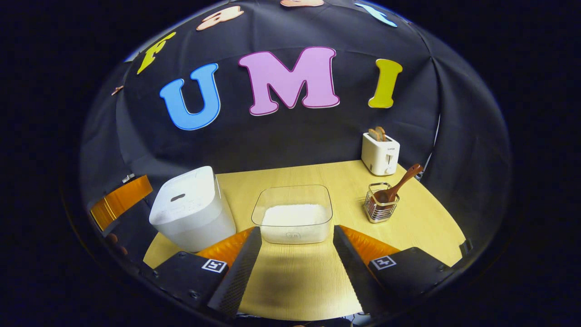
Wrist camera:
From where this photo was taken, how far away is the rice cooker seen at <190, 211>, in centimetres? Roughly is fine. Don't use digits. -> Twenty-five centimetres.
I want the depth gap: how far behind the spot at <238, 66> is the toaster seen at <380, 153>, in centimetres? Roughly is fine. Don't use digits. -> Fourteen centimetres.
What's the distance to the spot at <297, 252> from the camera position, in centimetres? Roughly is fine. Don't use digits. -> Thirty-two centimetres.
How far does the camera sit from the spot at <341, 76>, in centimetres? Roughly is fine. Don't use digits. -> Forty-four centimetres.
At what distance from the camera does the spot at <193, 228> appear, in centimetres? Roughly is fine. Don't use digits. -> Twenty-five centimetres.
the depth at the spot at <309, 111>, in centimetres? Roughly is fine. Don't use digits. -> Fifty-six centimetres.
